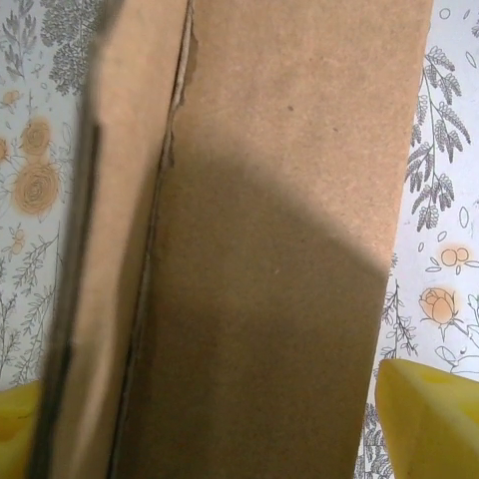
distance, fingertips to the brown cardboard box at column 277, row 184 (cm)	5
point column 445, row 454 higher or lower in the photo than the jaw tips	lower
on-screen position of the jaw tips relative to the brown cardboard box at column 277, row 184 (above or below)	below
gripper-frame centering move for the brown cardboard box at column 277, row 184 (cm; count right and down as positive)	(1, -5)
